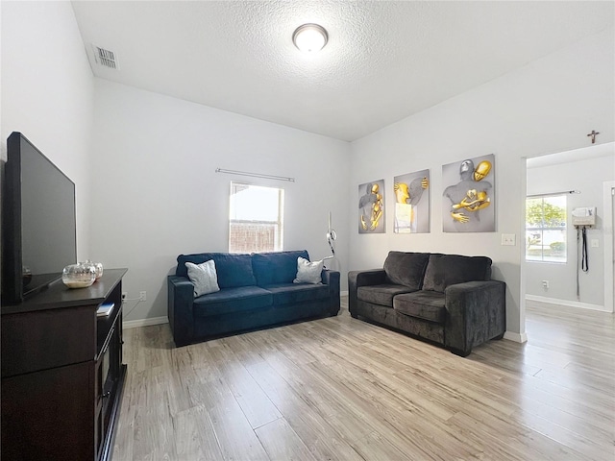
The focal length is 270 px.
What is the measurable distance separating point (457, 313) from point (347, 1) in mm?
2841

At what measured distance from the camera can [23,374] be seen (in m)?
1.04

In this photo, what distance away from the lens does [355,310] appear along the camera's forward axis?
3.74m

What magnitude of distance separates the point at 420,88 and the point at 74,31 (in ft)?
11.7

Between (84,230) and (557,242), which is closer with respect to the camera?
(84,230)

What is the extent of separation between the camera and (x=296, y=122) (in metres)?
4.39

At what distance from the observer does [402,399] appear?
1875 mm

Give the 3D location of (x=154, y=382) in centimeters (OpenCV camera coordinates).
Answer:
(-118, 117, 208)

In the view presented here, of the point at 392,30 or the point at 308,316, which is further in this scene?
the point at 308,316

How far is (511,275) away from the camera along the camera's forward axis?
2.97 metres

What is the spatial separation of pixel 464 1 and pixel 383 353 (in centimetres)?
306

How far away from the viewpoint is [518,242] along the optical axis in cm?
293

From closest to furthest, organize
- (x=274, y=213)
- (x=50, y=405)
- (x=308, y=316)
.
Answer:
1. (x=50, y=405)
2. (x=308, y=316)
3. (x=274, y=213)

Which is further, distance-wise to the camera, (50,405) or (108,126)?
(108,126)

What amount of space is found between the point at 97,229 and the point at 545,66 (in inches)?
203

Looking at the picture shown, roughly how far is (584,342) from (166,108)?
5.61 metres

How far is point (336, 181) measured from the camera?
5.12 meters

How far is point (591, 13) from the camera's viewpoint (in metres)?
2.22

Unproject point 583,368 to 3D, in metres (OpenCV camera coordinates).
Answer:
(2.35, 1.18, 2.31)

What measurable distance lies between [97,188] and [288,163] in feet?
8.61

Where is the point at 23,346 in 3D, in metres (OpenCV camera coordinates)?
(-1.09, 0.44, 1.04)

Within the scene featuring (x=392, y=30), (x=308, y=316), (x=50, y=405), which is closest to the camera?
(x=50, y=405)

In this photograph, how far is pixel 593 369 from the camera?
2289mm
